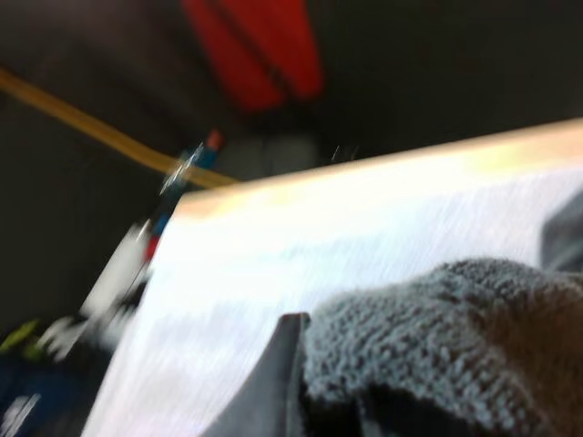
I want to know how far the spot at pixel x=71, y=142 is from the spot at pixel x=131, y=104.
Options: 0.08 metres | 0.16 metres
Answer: 0.16 metres
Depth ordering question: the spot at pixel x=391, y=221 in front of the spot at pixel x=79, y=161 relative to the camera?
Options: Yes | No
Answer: Yes
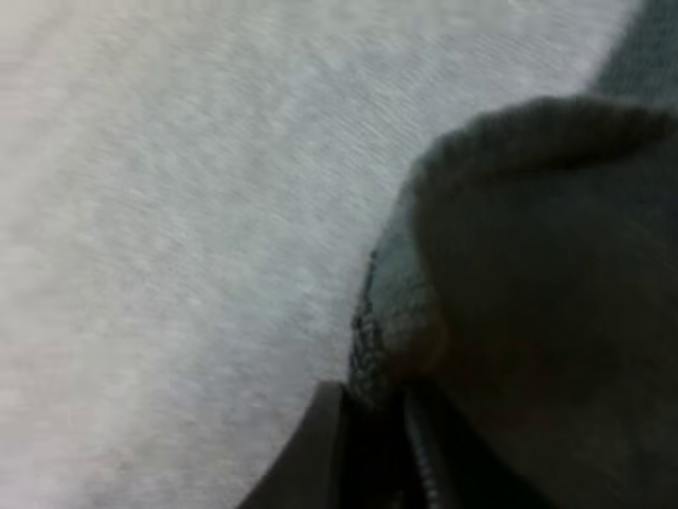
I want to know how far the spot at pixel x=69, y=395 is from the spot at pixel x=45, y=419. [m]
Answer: 0.01 metres
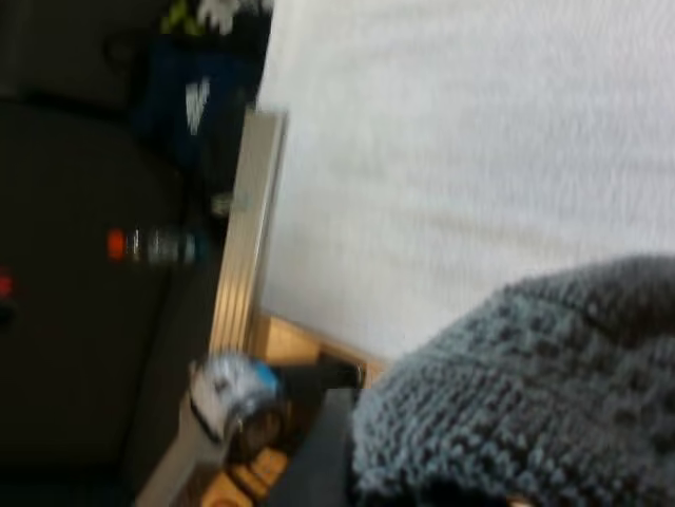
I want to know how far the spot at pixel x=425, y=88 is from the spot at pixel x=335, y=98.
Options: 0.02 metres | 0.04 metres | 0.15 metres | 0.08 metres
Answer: 0.15 metres
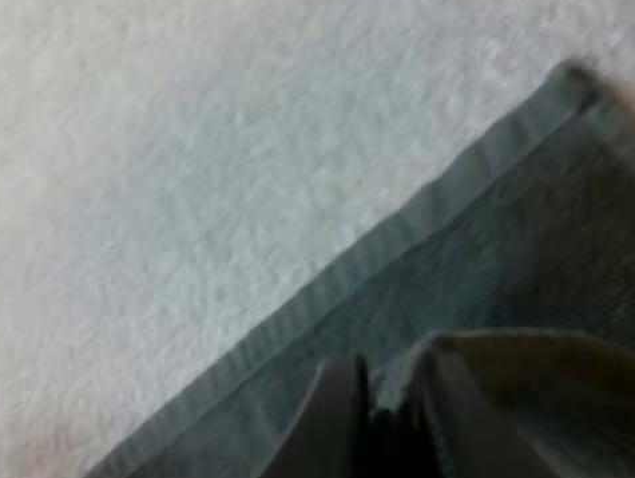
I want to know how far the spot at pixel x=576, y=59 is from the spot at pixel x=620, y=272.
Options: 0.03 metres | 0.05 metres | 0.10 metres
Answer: 0.05 metres
